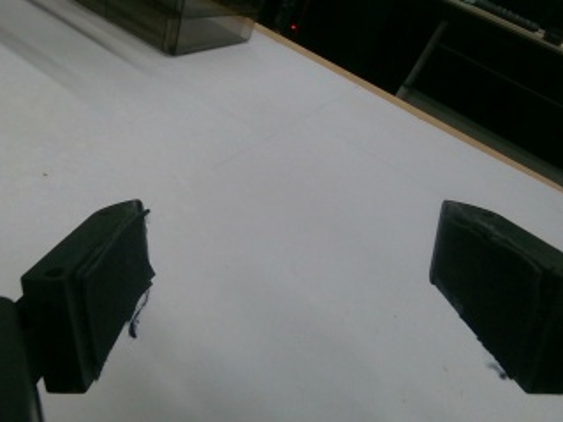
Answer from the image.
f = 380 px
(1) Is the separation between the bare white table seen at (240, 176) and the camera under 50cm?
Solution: Yes
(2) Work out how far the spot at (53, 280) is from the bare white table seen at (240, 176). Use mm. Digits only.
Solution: 186
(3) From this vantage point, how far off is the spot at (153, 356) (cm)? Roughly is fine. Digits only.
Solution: 14
